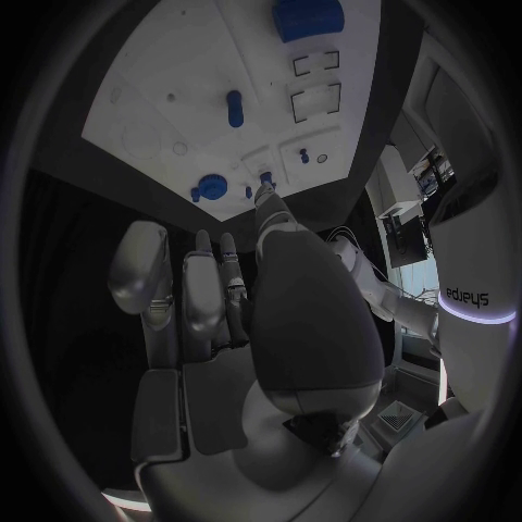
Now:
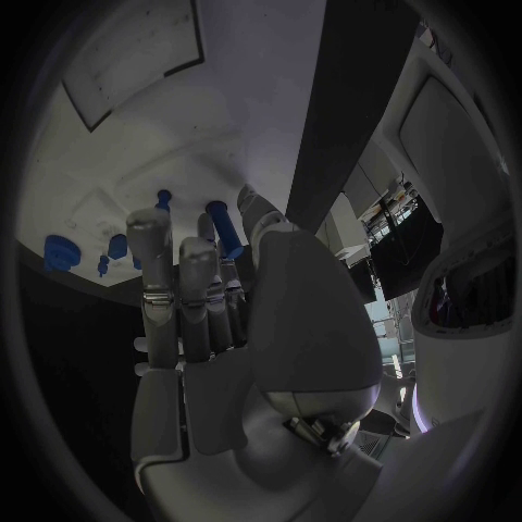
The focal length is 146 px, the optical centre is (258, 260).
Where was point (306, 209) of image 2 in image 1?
[363, 159]
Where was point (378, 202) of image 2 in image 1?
[427, 157]
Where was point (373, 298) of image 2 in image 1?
[424, 257]
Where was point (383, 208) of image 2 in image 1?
[431, 163]
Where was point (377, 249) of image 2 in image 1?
[427, 206]
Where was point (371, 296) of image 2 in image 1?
[421, 255]
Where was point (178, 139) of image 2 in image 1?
[315, 127]
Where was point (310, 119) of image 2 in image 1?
[365, 118]
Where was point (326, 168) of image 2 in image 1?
[373, 136]
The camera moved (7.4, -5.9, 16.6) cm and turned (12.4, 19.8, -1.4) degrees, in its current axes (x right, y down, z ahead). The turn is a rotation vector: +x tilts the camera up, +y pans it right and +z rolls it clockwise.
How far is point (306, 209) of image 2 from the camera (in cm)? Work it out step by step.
Same point in image 1: (363, 159)
Lens distortion: too large to triangulate
Depth ≈ 19.9 cm
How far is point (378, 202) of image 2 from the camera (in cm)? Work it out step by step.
Same point in image 1: (427, 157)
Lens distortion: too large to triangulate
Depth ≈ 74.3 cm
